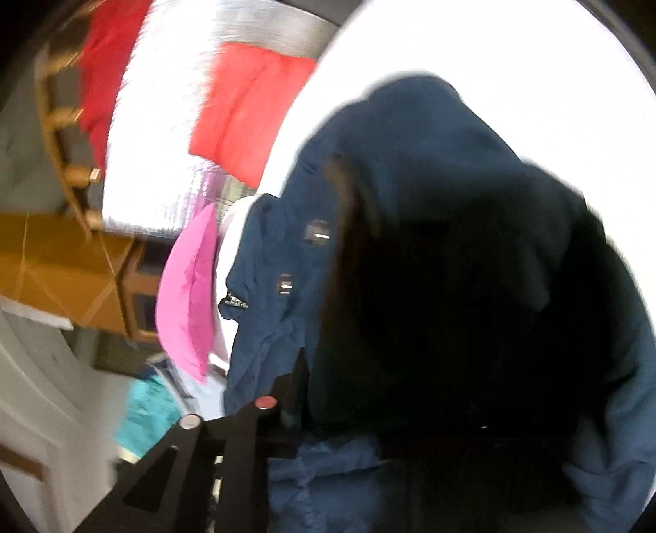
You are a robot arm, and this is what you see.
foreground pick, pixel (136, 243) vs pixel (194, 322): pixel (194, 322)
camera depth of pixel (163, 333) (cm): 53.0
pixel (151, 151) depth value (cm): 61.3
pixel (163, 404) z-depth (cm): 69.9
